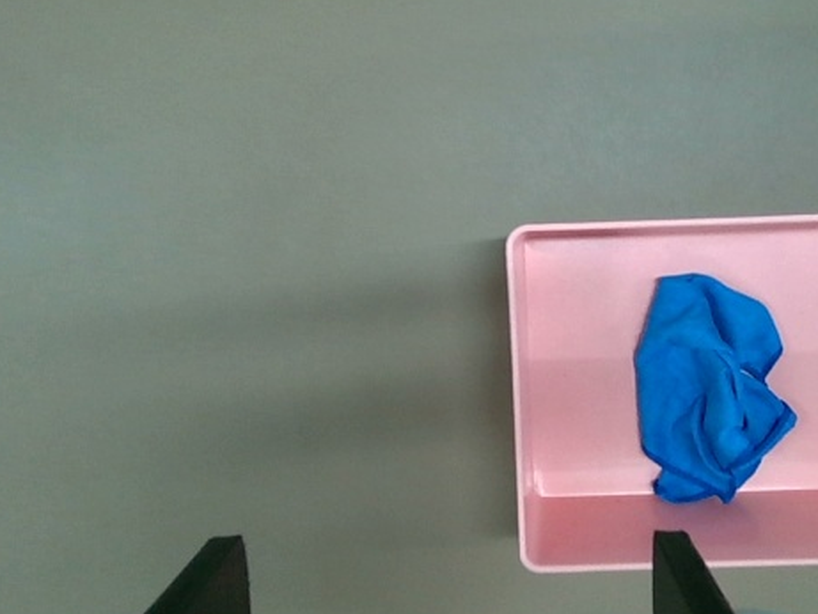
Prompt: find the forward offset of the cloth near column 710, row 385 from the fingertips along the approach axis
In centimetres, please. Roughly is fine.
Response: 34

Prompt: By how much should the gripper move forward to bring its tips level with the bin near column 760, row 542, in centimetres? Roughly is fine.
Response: 30

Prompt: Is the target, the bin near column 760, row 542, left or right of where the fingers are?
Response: right

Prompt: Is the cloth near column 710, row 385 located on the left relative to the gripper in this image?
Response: No

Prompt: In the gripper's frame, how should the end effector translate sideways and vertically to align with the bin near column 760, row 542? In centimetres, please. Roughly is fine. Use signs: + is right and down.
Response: [20, 15]

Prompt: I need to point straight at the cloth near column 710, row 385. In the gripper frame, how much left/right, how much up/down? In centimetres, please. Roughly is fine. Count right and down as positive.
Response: [17, 5]

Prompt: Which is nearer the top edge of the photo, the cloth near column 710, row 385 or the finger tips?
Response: The cloth near column 710, row 385

